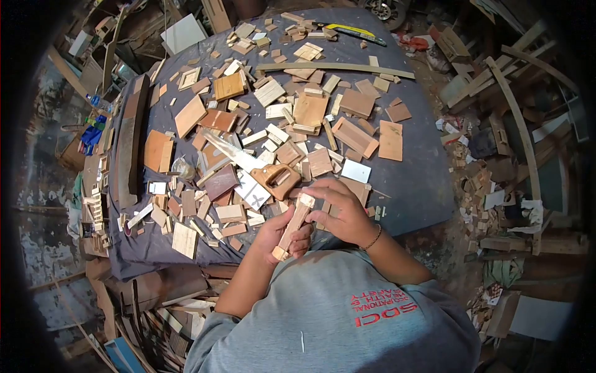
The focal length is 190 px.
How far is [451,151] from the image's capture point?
1.288 metres

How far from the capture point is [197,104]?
2.079 ft

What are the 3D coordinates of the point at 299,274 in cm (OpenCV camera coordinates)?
(-0.7, 15.9, 34.3)

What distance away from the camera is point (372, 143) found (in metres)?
0.597

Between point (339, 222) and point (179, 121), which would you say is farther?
point (179, 121)

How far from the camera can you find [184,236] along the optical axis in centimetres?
61.1

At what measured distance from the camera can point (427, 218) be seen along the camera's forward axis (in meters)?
0.577

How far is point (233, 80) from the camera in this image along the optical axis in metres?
0.635

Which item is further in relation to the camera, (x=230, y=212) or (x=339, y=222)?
(x=230, y=212)

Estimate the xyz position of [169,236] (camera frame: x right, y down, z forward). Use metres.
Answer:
(-0.557, 0.186, 0.636)

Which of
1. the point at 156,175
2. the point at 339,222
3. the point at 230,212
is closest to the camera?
the point at 339,222

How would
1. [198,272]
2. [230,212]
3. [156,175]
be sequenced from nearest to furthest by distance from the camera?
[230,212] < [156,175] < [198,272]

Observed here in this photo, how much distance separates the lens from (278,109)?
25.03 inches

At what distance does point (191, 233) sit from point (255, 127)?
0.458m

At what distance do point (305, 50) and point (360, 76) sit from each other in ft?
0.866

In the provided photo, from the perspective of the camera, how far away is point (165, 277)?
38.55 inches

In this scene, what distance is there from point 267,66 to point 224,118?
269 millimetres

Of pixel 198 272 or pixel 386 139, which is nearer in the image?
pixel 386 139

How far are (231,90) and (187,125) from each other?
0.222 meters

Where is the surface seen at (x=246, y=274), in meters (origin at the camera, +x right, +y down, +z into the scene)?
(-0.111, 0.161, 0.337)

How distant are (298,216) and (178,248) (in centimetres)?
58.5

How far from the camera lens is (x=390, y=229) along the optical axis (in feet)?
1.932

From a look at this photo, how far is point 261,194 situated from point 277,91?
14.97 inches
